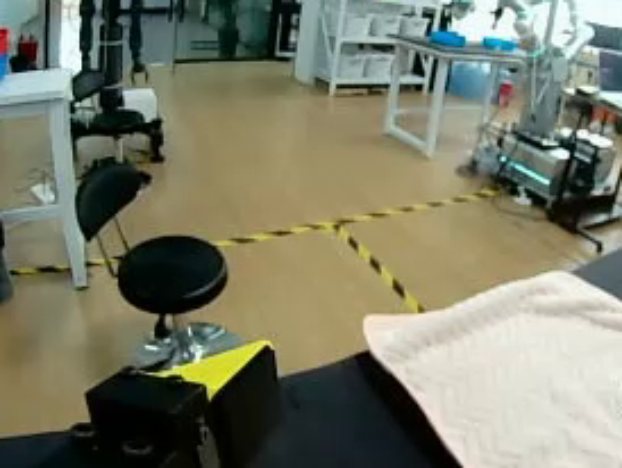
I need to know which is nearer the camera, the spot at pixel (552, 260) or the spot at pixel (62, 166). Answer: The spot at pixel (62, 166) is closer to the camera.
does the camera sit more than 0.7 meters from the towel at (586, 457) Answer: nope
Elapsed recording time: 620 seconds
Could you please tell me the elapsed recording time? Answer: 620 seconds
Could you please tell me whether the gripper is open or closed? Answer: I'm afraid it isn't clear from this photo whether the gripper is open or closed.
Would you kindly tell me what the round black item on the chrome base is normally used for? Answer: It is a chair, normally used for sitting on.
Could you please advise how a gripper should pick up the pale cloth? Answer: Please pinch it gently by an edge or corner and lift it slowly so that it doesn't bunch up.
Tell me the distance between the towel at (586, 457) and the spot at pixel (62, 166). Answer in m. Answer: ~1.59 meters
